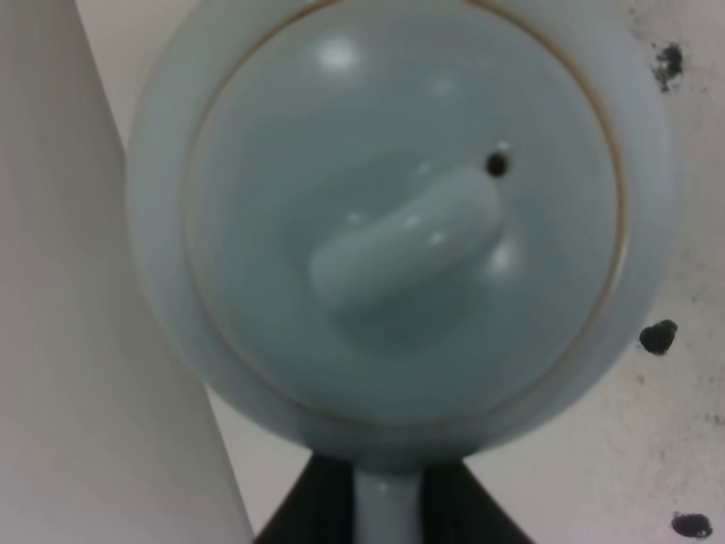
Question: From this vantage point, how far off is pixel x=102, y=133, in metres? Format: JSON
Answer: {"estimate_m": 0.287}

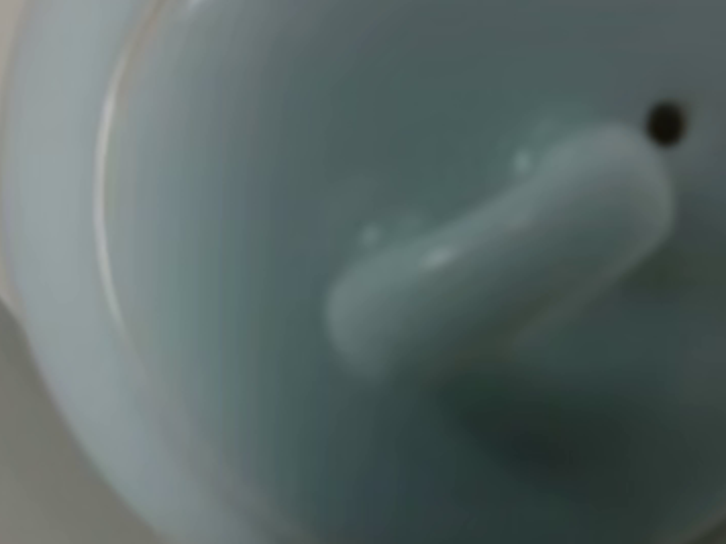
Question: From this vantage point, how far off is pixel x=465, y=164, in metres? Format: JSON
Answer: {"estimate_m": 0.083}

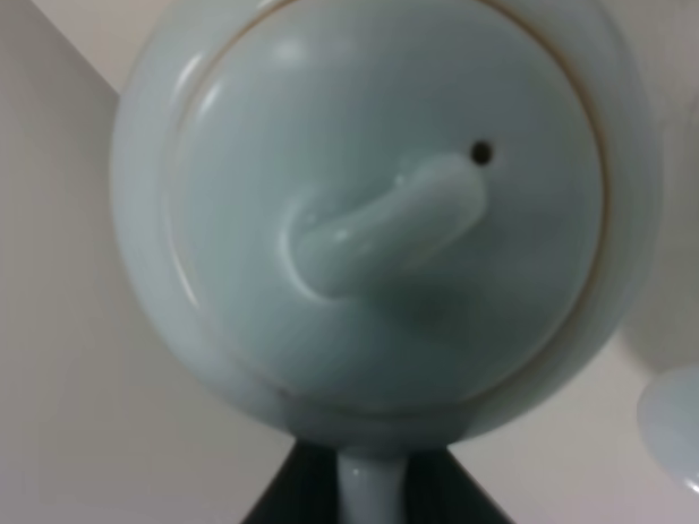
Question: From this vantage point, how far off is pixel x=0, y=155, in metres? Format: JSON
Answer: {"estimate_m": 0.402}

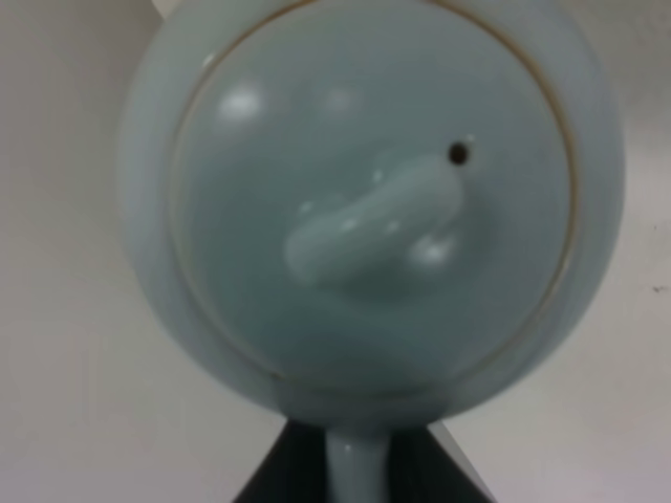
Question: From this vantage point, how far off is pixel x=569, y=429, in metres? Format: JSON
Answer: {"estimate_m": 0.312}

